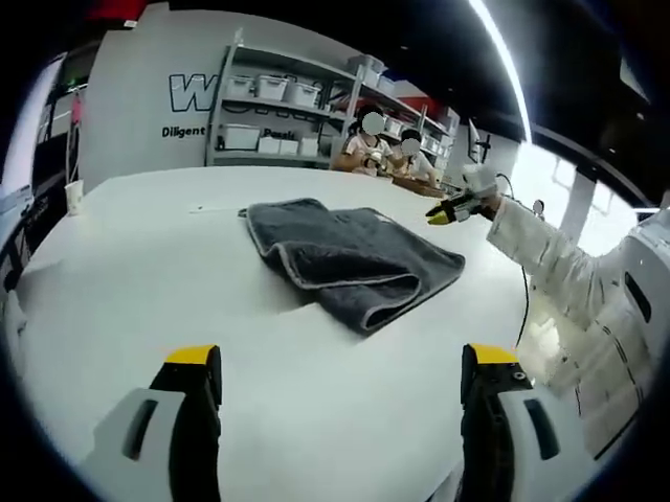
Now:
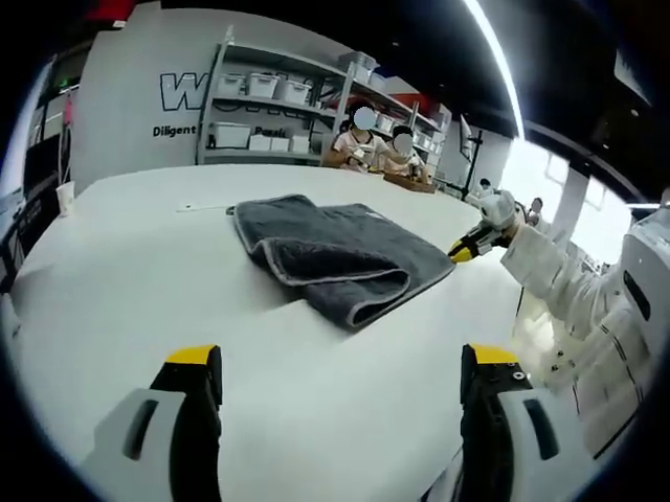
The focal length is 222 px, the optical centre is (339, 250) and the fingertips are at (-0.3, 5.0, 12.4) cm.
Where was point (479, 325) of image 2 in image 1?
[487, 330]
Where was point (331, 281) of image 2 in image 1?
[345, 285]
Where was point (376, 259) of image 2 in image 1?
[389, 264]
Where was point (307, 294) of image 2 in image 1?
[320, 297]
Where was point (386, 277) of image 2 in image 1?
[398, 282]
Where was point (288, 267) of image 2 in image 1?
[304, 271]
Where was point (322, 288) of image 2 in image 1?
[336, 291]
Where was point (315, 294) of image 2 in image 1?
[329, 298]
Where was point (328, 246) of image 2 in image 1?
[342, 250]
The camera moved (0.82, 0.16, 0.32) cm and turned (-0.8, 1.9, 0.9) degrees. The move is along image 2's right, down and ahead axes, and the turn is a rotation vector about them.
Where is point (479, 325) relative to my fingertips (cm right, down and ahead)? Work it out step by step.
In image 1: (487, 330)
Lens distortion: too large to triangulate
Depth ≈ 27.3 cm
Right of the camera ≈ 21.3 cm
Down from the camera ≈ 11.5 cm
Offset = (right, down, depth) - fingertips = (21.3, 11.5, 27.3) - (-0.3, 5.0, 12.4) = (21.6, 6.5, 14.9) cm
Would the fingertips close on that exact spot? no
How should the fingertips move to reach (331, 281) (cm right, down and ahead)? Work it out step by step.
In image 1: (345, 285)
Lens distortion: small
With the camera's turn undone = (345, 285) rotated by (0.8, -1.9, -0.9) degrees = (338, 282)
Parallax in x = 338 - 331 = 7 px, too small to triangulate
Depth ≈ 27.3 cm
Right of the camera = (x - centre x) · depth / focal length = (331 - 339) · 27.3 / 222 = -1.0 cm
Down from the camera = (y - centre y) · depth / focal length = (281 - 250) · 27.3 / 222 = 3.8 cm
Offset = (right, down, depth) - fingertips = (-1.0, 3.8, 27.3) - (-0.3, 5.0, 12.4) = (-0.7, -1.2, 14.9) cm
Would the fingertips close on that exact spot? no
